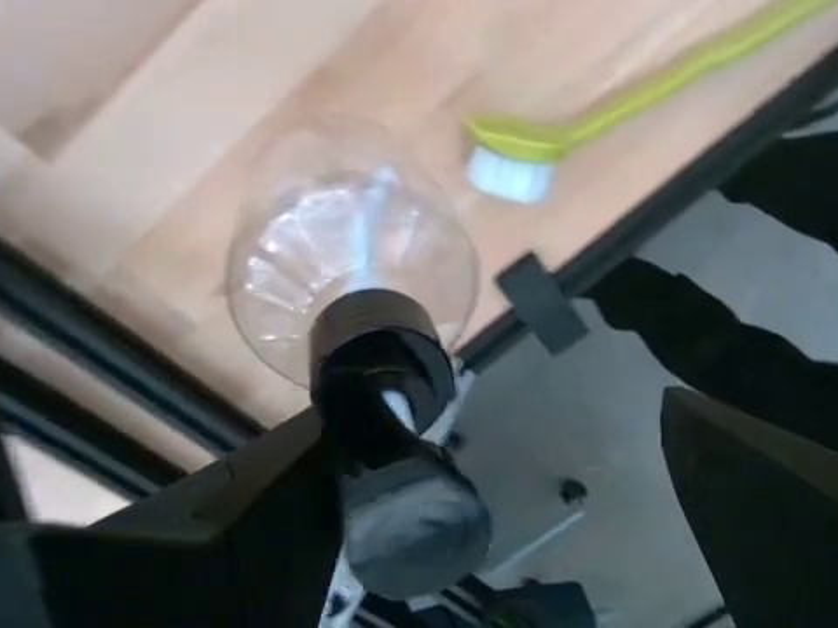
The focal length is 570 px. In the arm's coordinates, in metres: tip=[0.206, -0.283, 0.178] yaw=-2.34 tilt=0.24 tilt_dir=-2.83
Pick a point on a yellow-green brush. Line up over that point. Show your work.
Yellow-green brush: pixel (524, 147)
Going straight down, the gripper lands at: (406, 192)
Error right in the image: about 0.046 m
Error up in the image: about 0.025 m
Image right, in the arm's axes = (cos(yaw), sin(yaw)) = (cos(-2.34), sin(-2.34)) = (-0.696, -0.718)
Image up, in the arm's axes = (-sin(yaw), cos(yaw)) = (0.718, -0.696)
Move = error right * image right + error up * image up = 0.046 * (-0.696, -0.718) + 0.025 * (0.718, -0.696) = (-0.014, -0.050) m
Target = tip + move = (0.206, -0.283) + (-0.014, -0.050) = (0.192, -0.333) m
Length of the move = sqrt((-0.014)^2 + (-0.050)^2) = 0.052 m
Already lined up (within 0.02 m)? 0.052 >= 0.02, so no
